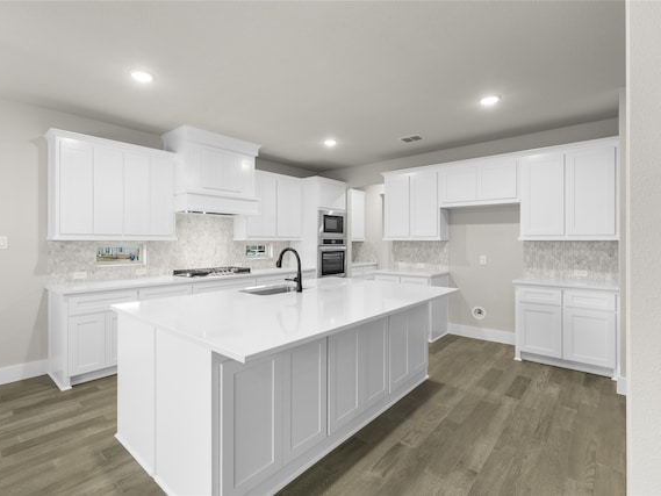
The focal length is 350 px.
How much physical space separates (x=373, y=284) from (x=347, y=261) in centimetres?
275

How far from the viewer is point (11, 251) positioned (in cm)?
319

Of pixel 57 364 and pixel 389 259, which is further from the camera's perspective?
pixel 389 259

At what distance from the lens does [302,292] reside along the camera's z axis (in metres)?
2.86

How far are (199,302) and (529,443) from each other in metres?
2.38

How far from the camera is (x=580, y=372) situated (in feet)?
12.1

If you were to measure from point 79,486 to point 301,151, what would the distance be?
4358mm

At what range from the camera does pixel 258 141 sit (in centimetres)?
454

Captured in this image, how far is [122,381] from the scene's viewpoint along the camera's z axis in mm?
2183

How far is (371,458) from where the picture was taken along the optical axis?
2150 millimetres

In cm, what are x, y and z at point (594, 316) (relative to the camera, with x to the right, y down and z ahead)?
(260, 68, 356)

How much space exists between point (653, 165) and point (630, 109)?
0.12 meters

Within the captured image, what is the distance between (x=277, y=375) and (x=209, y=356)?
0.42 meters

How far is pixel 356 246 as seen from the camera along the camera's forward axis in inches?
268

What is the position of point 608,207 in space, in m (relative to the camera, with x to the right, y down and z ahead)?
(2.79, -0.41, 3.64)

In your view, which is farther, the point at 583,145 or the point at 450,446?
the point at 583,145

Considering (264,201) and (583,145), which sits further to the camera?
(264,201)

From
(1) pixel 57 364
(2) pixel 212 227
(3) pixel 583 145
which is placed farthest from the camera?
(2) pixel 212 227

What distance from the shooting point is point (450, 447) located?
7.53ft

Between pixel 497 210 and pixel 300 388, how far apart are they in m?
3.90

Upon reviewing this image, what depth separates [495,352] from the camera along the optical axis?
14.0 ft

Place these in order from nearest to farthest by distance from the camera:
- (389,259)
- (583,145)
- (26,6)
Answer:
(26,6) → (583,145) → (389,259)

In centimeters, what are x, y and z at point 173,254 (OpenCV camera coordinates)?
(-199, 9, 436)
